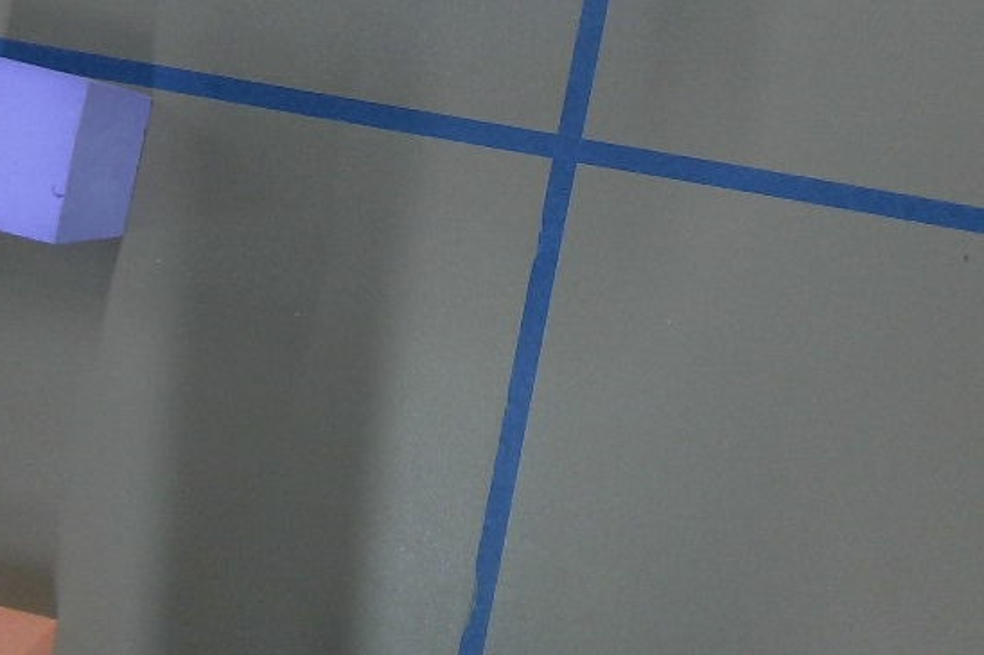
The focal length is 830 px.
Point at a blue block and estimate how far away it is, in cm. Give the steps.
Location: (24, 149)
Endpoints: (3, 230), (42, 69)
Size in the image = √((42 - 3)² + (230 - 69)²) = 166 px
Real size ≈ 5.9 cm
Distance = focal length × real size / size in the image = 830 × 5.9 / 166 = 29.5 cm
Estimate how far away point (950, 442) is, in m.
0.34
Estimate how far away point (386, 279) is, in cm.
34.7
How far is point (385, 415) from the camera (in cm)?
34.9
